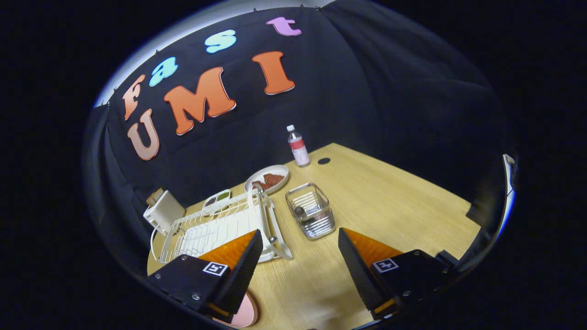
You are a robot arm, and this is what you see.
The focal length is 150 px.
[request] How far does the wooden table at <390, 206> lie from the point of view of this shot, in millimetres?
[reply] It's roughly 287 millimetres from the lens.
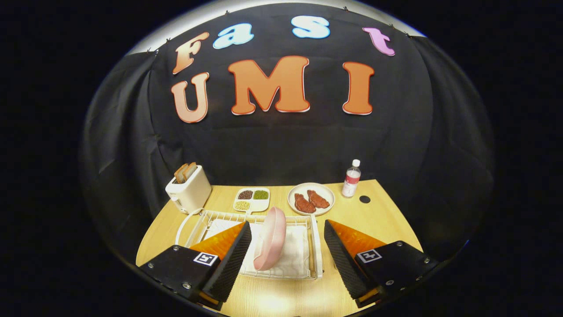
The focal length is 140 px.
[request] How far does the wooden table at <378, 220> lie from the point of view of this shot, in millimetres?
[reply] It's roughly 422 millimetres from the lens.
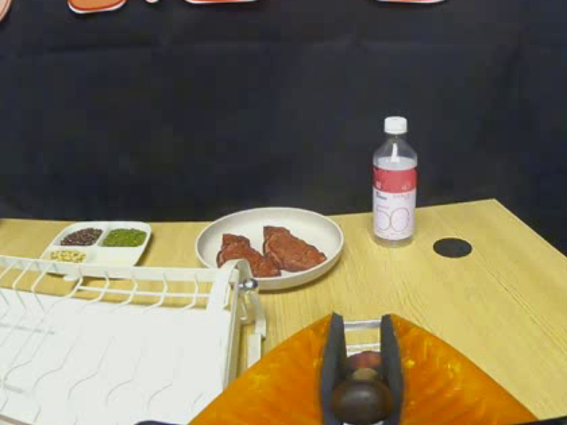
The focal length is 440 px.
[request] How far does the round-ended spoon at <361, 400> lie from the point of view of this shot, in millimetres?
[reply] It's roughly 93 millimetres from the lens.
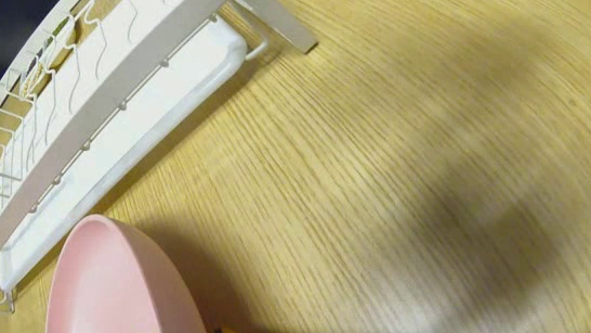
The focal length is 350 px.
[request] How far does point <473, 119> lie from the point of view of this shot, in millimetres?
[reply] It's roughly 142 millimetres from the lens.
